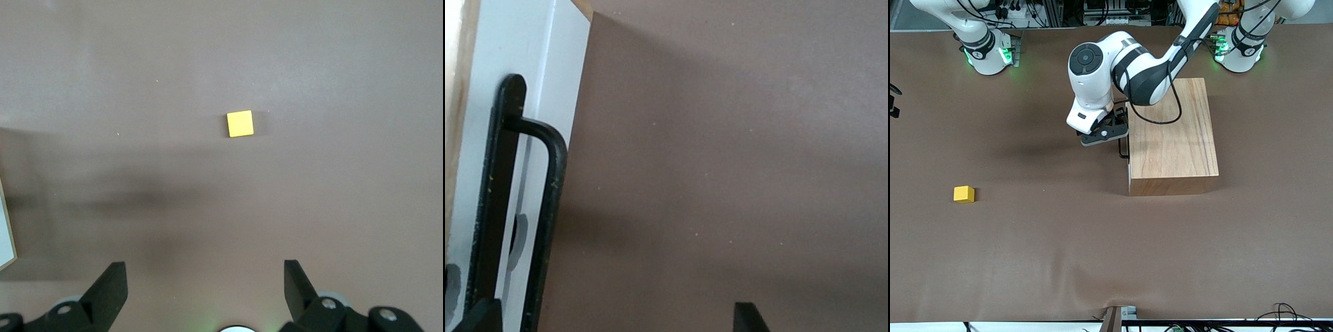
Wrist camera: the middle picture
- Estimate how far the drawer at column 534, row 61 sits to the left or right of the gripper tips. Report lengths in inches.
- 2.0 inches left.
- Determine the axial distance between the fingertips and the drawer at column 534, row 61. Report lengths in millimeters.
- 68 millimeters.
